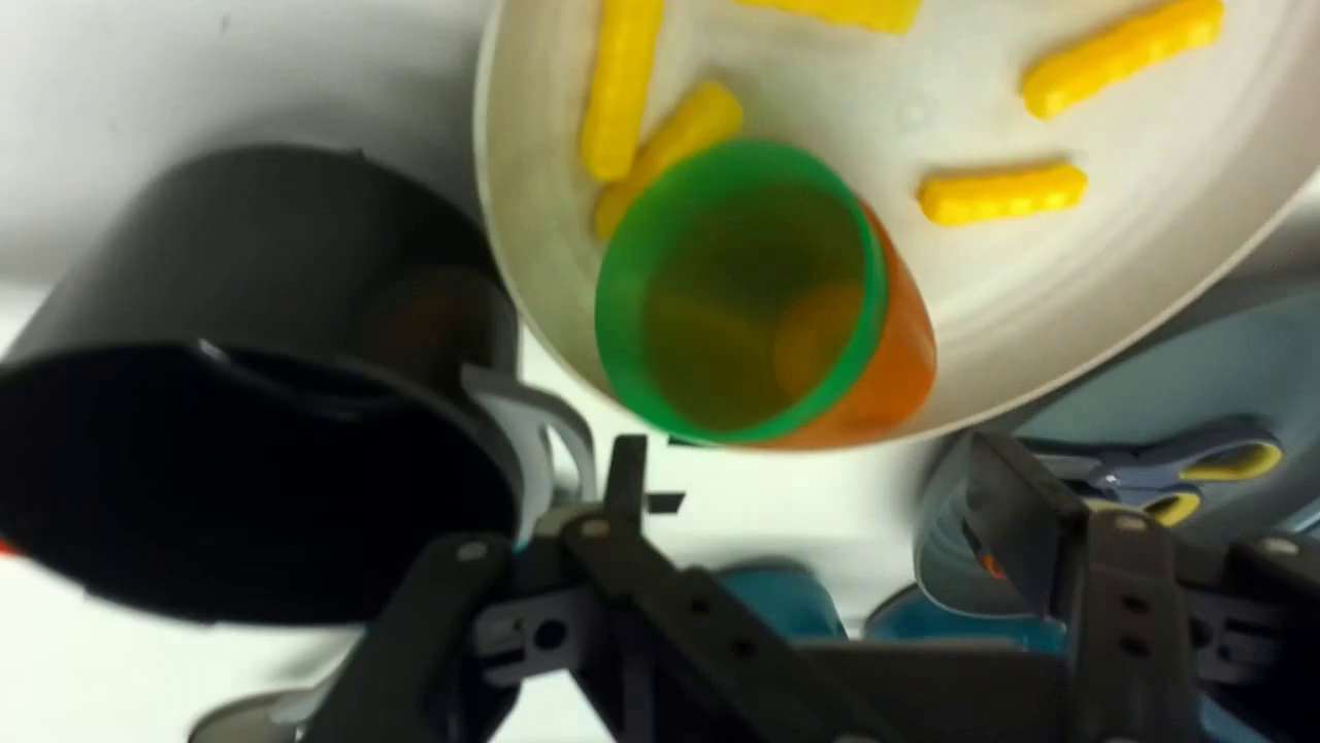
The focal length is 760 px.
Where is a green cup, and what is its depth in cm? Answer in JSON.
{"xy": [619, 298], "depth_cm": 19.4}
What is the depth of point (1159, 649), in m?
0.086
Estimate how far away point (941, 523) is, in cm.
39.4
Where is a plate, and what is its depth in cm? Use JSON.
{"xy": [876, 103], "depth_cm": 21.9}
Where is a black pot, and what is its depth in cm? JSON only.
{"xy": [258, 249], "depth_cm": 17.3}
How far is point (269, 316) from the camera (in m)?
0.159
